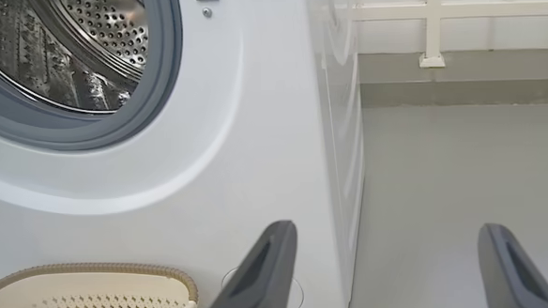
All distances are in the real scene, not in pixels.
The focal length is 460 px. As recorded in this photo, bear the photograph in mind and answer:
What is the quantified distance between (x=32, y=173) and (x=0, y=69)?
12.9 centimetres

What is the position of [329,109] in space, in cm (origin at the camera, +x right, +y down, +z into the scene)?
(5.8, -4.5, 47.7)

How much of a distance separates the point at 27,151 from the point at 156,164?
0.484 feet

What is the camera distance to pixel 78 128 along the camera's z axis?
54.2cm

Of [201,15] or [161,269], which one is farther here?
[161,269]

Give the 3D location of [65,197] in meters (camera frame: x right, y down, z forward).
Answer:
(-0.238, 0.051, 0.596)

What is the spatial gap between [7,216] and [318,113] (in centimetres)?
40.2

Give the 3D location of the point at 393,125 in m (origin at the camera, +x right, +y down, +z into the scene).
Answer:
(0.285, -0.068, 1.085)

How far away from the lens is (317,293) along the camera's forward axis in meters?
0.572

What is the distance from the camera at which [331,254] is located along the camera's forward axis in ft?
1.747

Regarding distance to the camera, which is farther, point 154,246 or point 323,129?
point 154,246

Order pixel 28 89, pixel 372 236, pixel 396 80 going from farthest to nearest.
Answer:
pixel 396 80 > pixel 372 236 > pixel 28 89

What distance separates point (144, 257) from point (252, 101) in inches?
10.48

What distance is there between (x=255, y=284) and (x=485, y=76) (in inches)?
45.91

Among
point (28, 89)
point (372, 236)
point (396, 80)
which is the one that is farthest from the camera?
point (396, 80)

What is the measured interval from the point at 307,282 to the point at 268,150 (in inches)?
7.28

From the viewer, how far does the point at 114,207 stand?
0.576 metres

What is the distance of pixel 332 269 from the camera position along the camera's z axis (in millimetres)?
546

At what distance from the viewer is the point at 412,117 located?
3.642 ft

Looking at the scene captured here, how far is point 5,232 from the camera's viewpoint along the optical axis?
2.058 feet

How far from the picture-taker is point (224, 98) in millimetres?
476

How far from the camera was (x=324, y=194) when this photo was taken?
489mm

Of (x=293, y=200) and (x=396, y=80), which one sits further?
(x=396, y=80)
